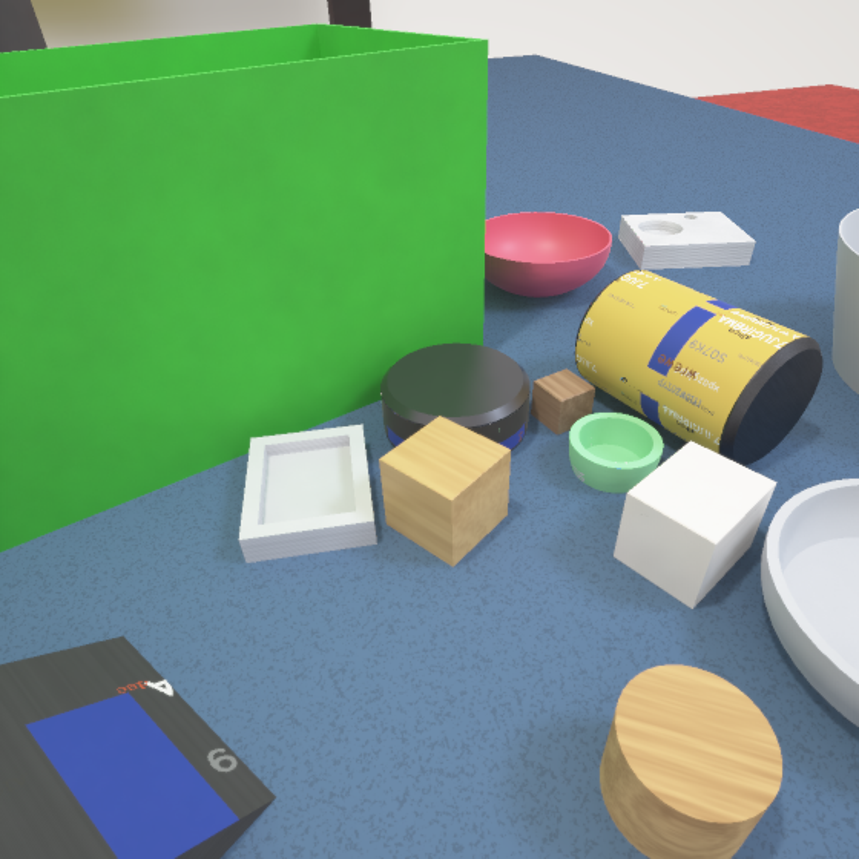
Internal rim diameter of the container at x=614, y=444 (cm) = 3.8
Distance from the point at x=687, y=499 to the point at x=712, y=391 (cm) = 7.0
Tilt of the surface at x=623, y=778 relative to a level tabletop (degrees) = 90
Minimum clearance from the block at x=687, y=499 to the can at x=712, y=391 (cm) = 2.2
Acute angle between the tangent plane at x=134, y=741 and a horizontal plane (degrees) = 35
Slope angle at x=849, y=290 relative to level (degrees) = 75
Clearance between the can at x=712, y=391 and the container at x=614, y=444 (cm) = 0.7
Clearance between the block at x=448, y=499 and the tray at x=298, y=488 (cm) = 0.6
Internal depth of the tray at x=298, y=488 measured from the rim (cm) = 0.8
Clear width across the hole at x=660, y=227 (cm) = 3.9
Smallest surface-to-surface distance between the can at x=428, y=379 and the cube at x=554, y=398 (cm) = 0.4
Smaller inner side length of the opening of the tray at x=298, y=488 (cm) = 4.6
